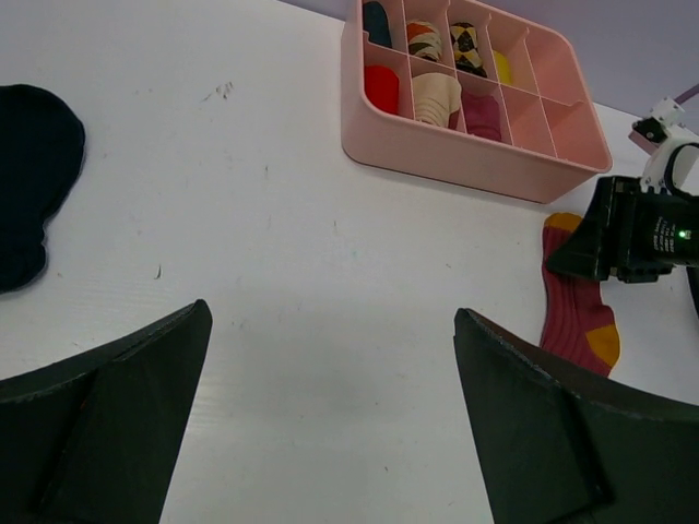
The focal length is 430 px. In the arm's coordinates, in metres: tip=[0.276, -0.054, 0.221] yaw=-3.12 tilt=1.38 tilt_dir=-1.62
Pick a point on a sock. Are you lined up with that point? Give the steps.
Sock: pixel (42, 135)
Spot straight below the gripper: (247, 409)
Gap right in the image ≈ -0.195 m
Gap up in the image ≈ 0.200 m
Image right, in the arm's axes = (cos(yaw), sin(yaw)) = (cos(-3.12), sin(-3.12)) = (-1.000, -0.022)
Image up, in the arm's axes = (-sin(yaw), cos(yaw)) = (0.022, -1.000)
Move = gap right · image right + gap up · image up = -0.195 · (-1.000, -0.022) + 0.200 · (0.022, -1.000) = (0.199, -0.196) m
Target = tip + move = (0.276, -0.054) + (0.199, -0.196) = (0.475, -0.250) m
Length of the move = √(0.199² + (-0.196)²) = 0.279 m
Lined up (within 0.02 m)? 0.279 ≥ 0.02, so no
